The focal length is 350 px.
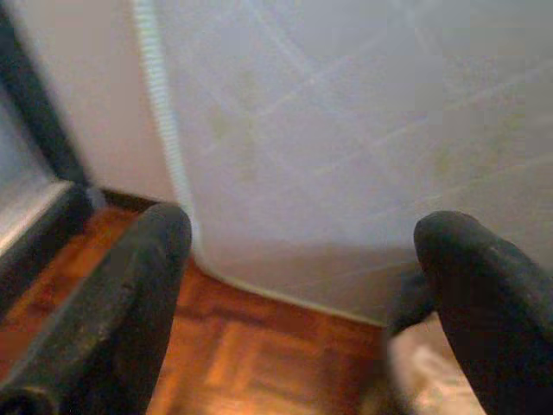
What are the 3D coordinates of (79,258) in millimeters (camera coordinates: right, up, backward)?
(-415, -106, -725)

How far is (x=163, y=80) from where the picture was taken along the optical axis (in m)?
0.388

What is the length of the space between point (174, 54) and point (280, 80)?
114 mm

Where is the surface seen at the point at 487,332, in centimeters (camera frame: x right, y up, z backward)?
(4.2, -2.5, -7.0)

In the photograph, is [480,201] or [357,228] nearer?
[480,201]

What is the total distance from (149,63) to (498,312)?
40.2cm

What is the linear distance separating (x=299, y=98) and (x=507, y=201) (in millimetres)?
255

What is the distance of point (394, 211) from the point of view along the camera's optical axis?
432 millimetres

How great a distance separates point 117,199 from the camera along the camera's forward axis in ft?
2.569

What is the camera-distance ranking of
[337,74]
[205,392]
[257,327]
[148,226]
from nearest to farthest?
[148,226] < [337,74] < [205,392] < [257,327]

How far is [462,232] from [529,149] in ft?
1.080

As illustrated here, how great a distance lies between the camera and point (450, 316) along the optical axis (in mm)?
84

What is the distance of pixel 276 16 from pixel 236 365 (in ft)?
1.724

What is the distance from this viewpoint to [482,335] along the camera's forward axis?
0.072 metres

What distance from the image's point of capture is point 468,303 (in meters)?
0.076

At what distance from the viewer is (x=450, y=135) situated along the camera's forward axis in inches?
13.61

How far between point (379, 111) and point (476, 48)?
93 millimetres

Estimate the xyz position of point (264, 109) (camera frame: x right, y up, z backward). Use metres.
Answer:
(-0.015, 0.105, -0.378)

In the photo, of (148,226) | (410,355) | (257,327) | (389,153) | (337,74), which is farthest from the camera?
(257,327)

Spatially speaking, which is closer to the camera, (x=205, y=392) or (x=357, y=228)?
(x=357, y=228)

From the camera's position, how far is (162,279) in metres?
0.077

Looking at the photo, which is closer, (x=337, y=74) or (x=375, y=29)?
(x=375, y=29)

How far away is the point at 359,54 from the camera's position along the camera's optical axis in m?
0.315
